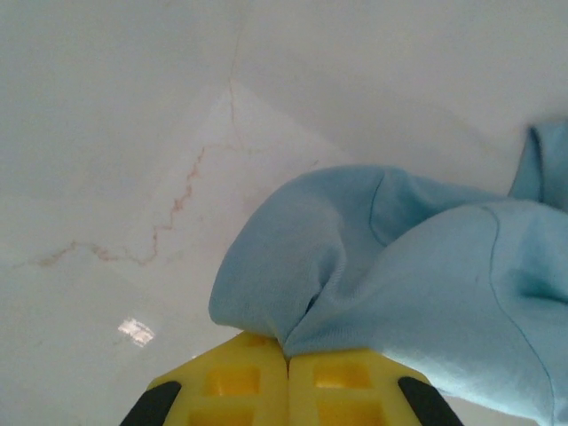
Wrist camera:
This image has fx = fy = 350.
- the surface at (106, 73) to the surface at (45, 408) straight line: 22 cm
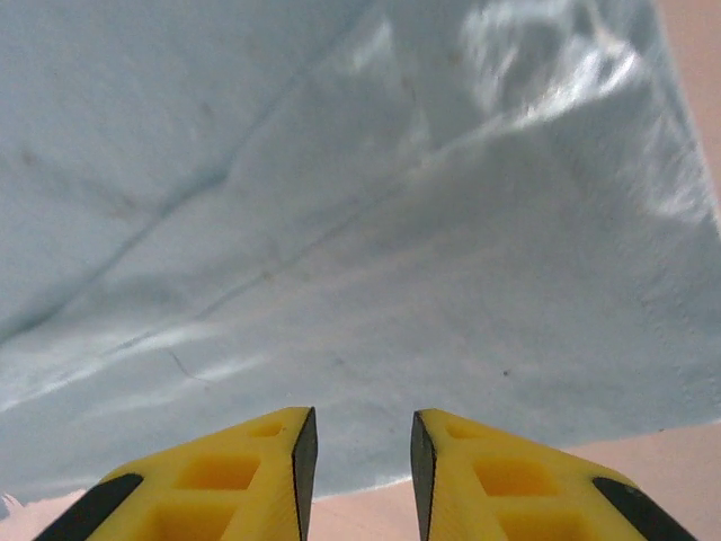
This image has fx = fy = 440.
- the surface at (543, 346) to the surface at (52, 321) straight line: 18 cm
